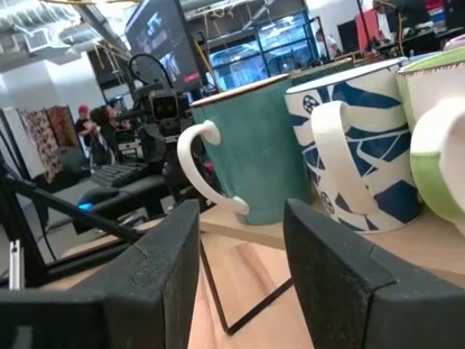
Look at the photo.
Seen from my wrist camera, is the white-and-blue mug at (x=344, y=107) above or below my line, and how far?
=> Target offset 4 mm up.
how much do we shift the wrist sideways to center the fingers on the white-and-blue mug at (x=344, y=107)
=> From here, 69 mm to the right.
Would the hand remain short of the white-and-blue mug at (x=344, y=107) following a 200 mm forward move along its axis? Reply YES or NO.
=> NO.
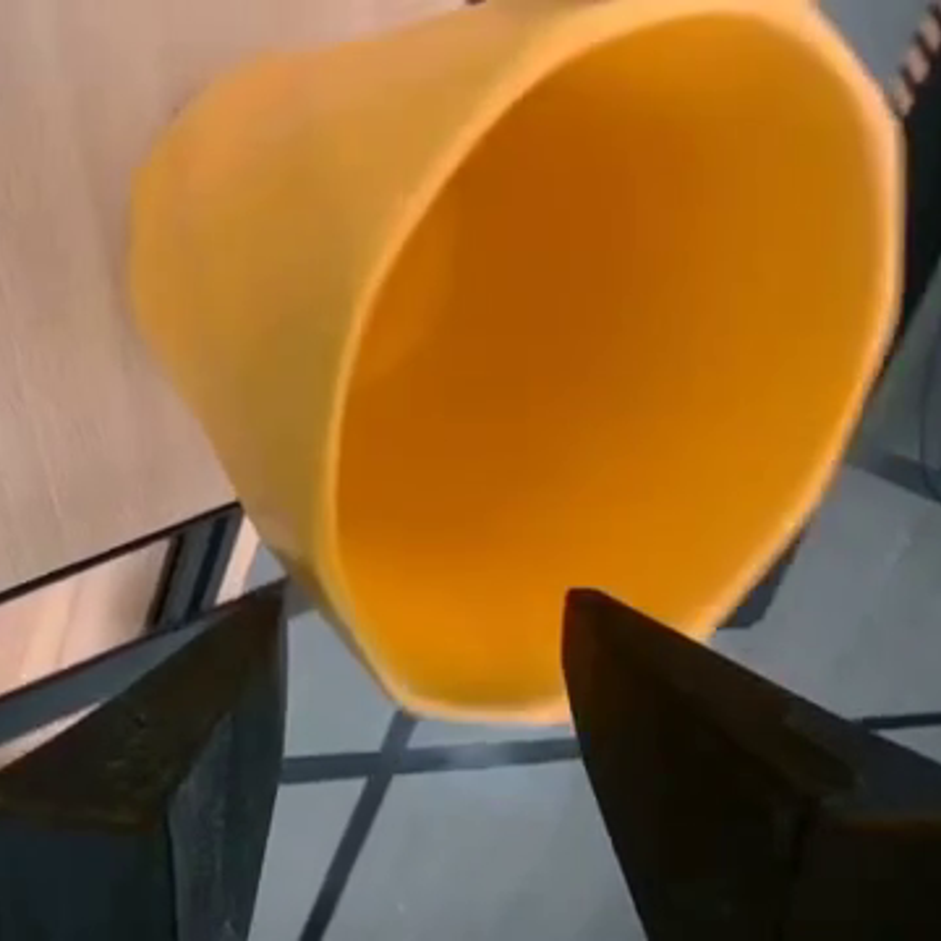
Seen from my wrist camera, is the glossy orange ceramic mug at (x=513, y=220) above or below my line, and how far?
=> Target offset 45 mm up.
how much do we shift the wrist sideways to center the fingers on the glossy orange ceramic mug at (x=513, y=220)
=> From here, 19 mm to the right.
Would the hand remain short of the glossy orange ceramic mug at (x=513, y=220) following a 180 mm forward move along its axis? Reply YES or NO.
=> NO.
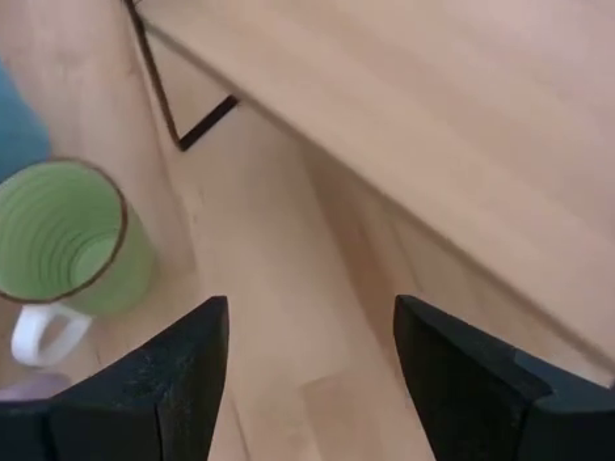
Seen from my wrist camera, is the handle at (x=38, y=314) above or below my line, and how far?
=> Target offset 67 mm down.
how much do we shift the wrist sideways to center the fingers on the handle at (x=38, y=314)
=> From here, 143 mm to the left.
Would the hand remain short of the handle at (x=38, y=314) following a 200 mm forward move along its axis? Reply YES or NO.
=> NO.
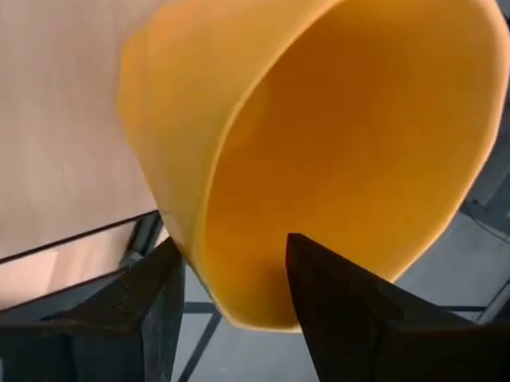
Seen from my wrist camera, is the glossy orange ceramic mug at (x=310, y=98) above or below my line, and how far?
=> Target offset 38 mm up.
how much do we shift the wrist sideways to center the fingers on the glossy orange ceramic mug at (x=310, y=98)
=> From here, 30 mm to the right.
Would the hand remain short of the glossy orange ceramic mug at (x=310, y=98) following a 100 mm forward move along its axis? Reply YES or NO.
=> NO.
